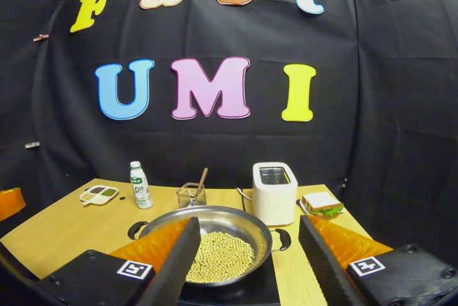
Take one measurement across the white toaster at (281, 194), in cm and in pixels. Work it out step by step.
Real size ≈ 12.6 cm
Edges: (252, 193), (297, 195)
Apparent size = √((297 - 252)² + (195 - 193)²) = 45 px
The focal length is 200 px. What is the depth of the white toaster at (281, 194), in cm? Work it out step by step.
Distance = focal length × real size / apparent size = 200 × 12.6 / 45 = 56.0 cm
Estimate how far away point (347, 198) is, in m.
1.048
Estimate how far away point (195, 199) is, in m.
0.613
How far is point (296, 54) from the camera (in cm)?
93.3
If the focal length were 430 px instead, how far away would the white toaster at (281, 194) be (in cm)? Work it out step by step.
Distance = focal length × real size / apparent size = 430 × 12.6 / 45 = 120.4 cm
